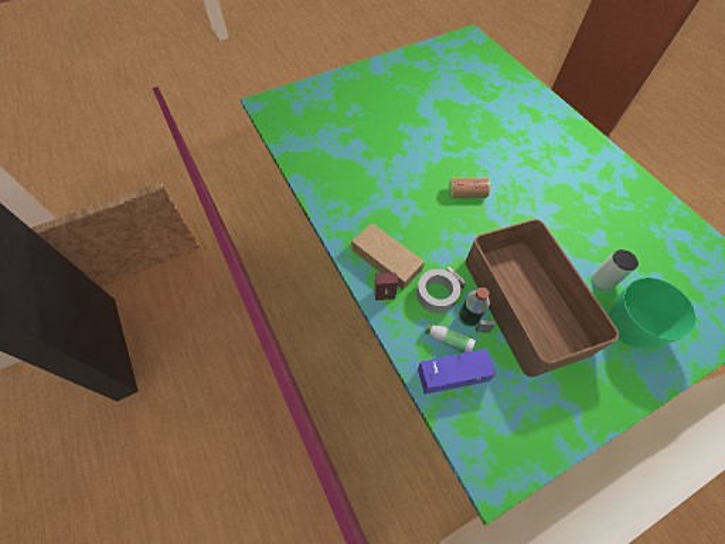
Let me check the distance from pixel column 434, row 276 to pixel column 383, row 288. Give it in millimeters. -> About 160 mm
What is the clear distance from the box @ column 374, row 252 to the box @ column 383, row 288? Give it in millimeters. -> About 14 mm
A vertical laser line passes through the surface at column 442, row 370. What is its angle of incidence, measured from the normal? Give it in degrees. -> About 0 degrees
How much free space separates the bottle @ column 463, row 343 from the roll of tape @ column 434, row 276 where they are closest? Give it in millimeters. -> About 44 mm
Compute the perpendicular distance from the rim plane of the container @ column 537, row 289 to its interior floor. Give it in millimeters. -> About 112 mm
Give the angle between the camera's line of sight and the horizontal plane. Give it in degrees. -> About 60 degrees
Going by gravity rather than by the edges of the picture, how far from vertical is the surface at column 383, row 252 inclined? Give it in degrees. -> About 89 degrees
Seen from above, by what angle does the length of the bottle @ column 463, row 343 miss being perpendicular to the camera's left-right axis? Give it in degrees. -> About 64 degrees
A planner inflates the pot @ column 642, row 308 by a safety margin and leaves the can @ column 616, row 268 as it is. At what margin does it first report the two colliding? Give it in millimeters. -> About 29 mm
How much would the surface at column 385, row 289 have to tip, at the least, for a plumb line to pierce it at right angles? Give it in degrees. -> About 88 degrees
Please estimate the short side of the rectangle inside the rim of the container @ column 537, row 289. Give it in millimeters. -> About 204 mm
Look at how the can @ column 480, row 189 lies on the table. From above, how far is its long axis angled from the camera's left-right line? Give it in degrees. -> About 1 degree
